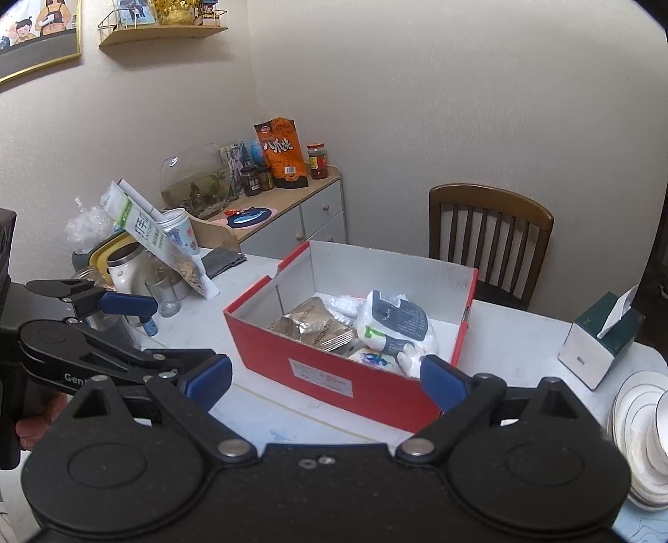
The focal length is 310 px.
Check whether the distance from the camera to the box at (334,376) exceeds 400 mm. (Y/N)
N

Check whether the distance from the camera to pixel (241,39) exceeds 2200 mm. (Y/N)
N

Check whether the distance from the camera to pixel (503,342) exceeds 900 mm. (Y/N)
N

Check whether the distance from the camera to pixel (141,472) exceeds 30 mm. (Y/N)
Y

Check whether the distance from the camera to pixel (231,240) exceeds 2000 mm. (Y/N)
N

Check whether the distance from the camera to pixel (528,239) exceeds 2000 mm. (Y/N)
N

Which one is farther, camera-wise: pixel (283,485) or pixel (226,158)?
pixel (226,158)

